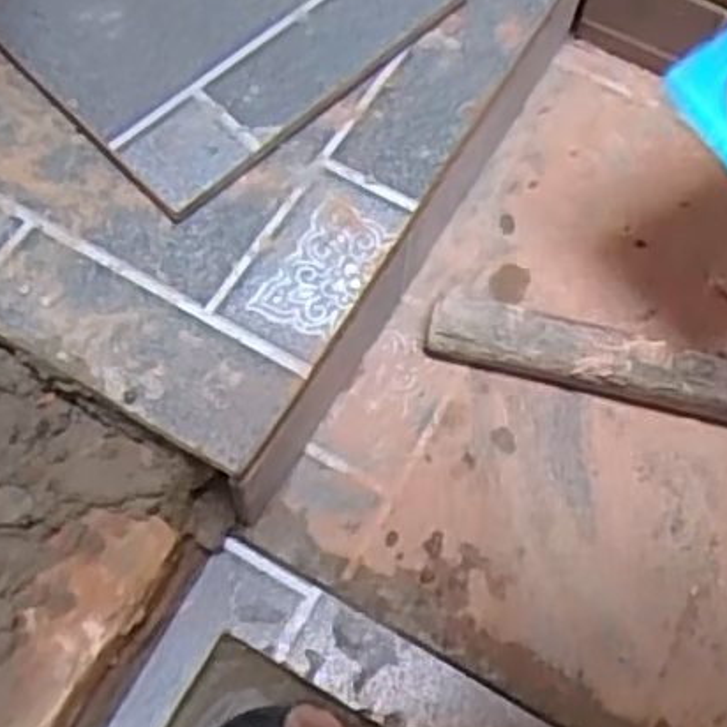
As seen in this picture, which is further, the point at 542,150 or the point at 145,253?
the point at 542,150

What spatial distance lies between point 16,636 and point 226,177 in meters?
0.223

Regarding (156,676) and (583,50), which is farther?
(583,50)

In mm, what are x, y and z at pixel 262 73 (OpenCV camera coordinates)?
(-52, -149, 517)

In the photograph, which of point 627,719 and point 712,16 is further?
point 712,16

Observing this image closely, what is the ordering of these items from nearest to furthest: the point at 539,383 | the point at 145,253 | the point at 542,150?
the point at 145,253, the point at 539,383, the point at 542,150

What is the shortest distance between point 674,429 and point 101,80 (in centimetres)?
34.8

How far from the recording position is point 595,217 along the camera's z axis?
591 millimetres

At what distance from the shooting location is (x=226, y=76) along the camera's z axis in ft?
1.689

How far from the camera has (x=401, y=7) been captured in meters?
0.541

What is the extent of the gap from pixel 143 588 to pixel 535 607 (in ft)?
0.604

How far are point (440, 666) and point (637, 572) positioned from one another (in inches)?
4.24

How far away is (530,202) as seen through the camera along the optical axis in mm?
597

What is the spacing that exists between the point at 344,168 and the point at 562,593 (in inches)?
9.18

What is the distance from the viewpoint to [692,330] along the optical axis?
567 millimetres

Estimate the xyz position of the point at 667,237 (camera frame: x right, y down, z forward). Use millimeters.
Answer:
(176, -73, 588)

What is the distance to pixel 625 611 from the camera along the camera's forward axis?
0.512m

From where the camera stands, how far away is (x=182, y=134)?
1.648 feet

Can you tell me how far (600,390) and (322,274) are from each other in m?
0.166

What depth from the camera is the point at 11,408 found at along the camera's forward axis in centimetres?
47.9

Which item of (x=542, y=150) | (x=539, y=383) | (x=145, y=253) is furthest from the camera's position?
(x=542, y=150)

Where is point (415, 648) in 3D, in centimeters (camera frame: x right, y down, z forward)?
(2.5, 13.2, 50.2)

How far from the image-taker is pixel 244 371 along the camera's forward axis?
46.5cm
